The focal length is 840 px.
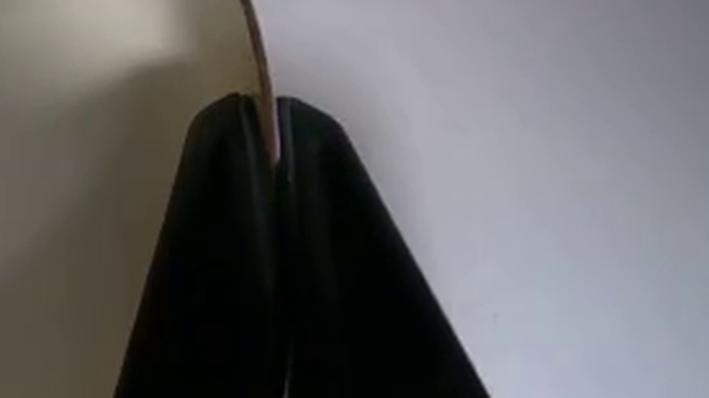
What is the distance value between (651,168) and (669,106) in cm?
1.1

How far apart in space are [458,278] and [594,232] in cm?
2.5

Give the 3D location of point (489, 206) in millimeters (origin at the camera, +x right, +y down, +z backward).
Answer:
(23, 1, -157)

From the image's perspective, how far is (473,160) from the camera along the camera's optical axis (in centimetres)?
15.7

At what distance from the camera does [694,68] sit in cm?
15.9

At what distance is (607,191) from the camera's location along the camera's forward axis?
15.8cm

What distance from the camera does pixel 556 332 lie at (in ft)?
0.522

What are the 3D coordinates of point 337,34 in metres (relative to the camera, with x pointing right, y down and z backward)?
(-0.004, -0.031, -0.161)

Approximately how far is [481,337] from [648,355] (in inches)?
1.20

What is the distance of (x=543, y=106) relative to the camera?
0.518 ft

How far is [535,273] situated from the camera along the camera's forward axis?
0.158 metres

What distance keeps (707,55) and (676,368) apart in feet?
0.185

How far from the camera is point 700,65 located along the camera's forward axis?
15.9 centimetres

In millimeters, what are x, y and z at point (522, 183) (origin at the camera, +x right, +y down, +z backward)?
(29, -3, -157)

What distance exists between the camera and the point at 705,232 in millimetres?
160

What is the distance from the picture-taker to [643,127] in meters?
0.158

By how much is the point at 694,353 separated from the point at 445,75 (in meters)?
0.066
